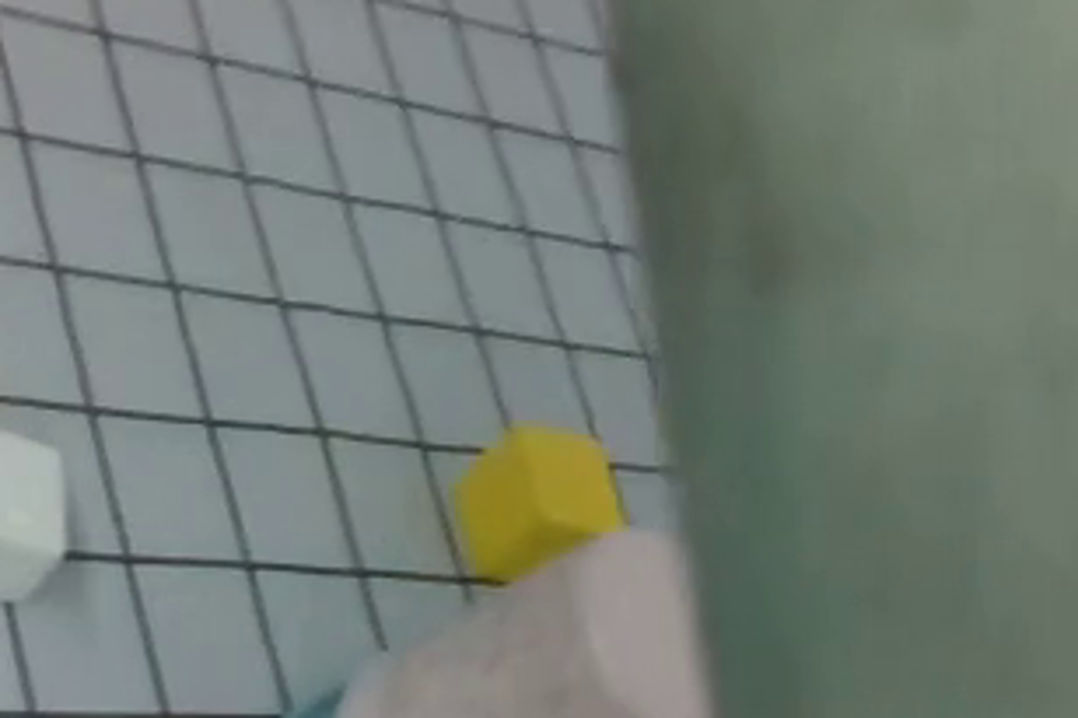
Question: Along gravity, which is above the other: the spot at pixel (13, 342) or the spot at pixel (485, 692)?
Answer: The spot at pixel (485, 692)

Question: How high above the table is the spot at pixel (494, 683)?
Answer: 4.6 in

